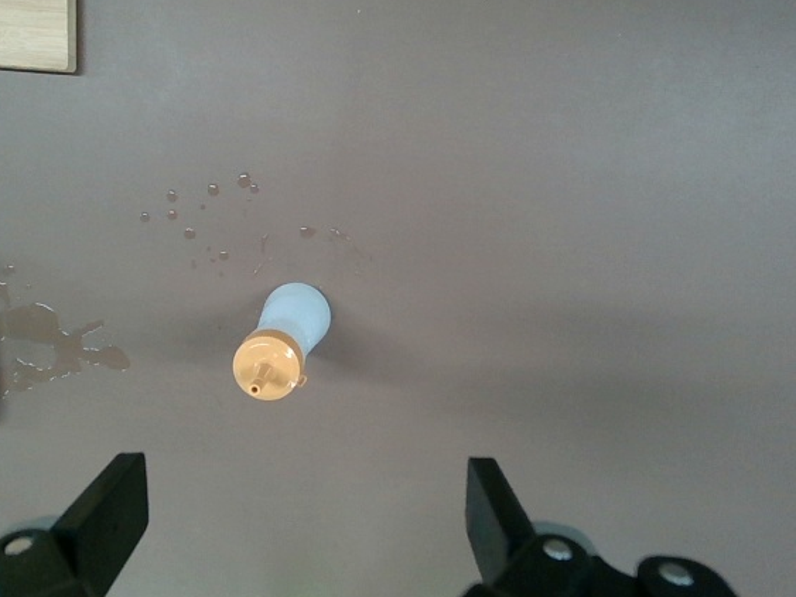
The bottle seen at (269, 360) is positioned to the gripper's left.
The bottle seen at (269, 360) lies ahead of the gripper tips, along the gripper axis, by 25.3cm.
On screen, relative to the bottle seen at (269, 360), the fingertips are lower.
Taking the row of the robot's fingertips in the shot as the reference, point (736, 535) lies below it.
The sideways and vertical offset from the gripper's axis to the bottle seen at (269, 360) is 4.6cm left and 3.9cm down.
